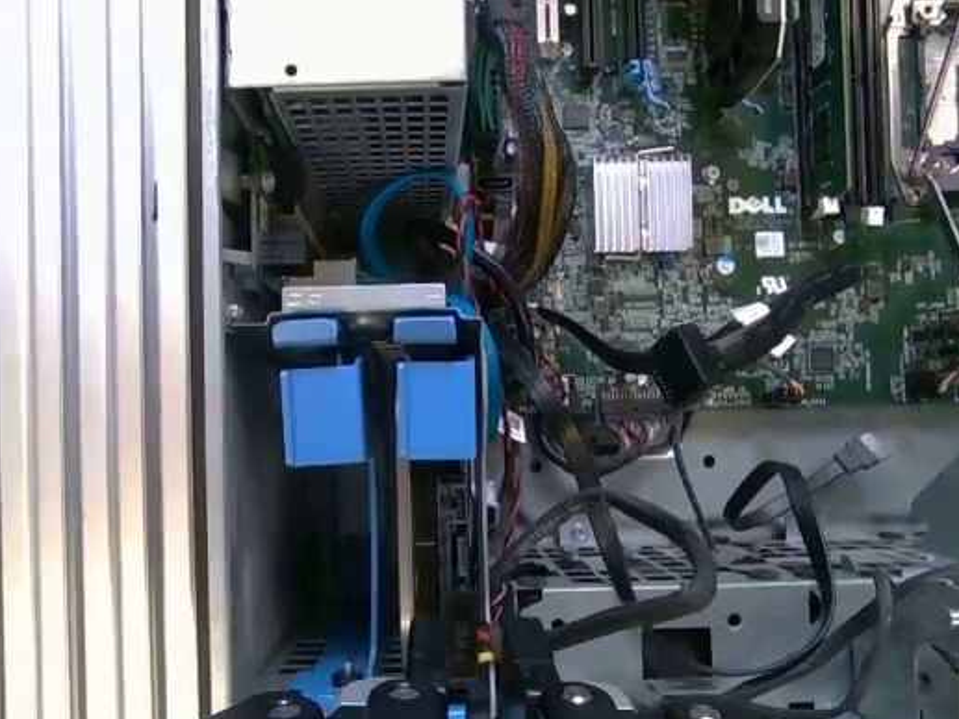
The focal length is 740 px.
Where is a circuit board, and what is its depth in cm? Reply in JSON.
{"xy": [850, 356], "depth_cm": 32.9}
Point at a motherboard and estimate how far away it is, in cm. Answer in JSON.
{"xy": [920, 334], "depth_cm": 32.4}
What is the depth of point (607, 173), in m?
0.323
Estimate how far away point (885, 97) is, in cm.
32.6
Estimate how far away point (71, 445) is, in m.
0.353
